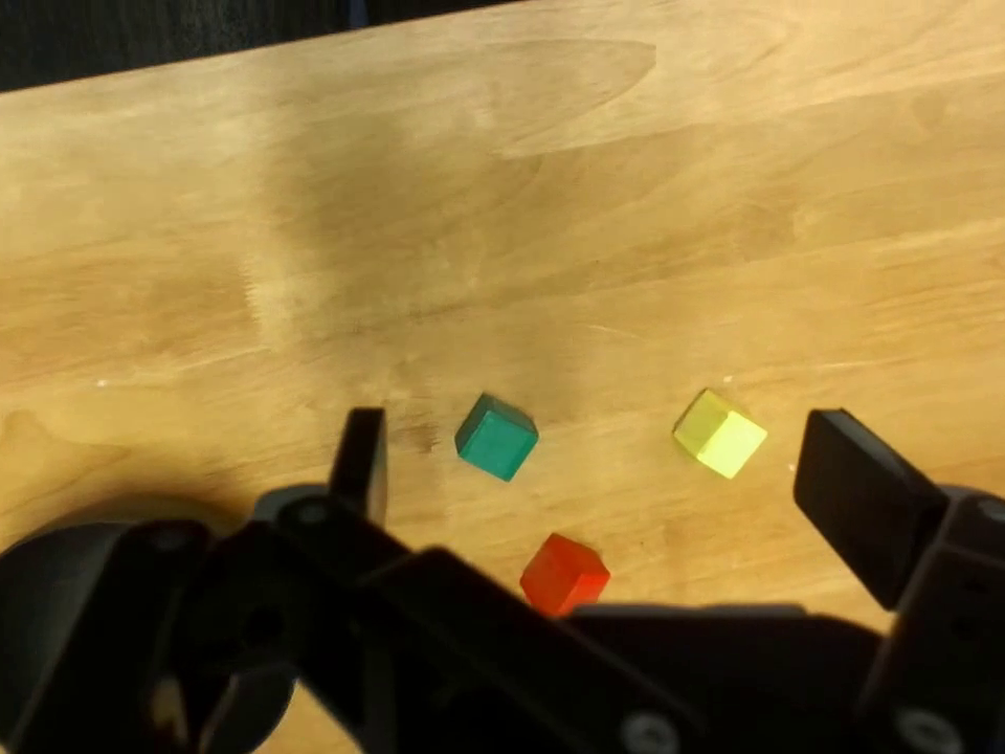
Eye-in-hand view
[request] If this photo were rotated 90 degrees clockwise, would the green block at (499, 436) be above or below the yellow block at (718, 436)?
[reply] above
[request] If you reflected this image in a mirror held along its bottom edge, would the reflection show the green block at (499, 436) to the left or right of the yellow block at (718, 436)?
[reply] left
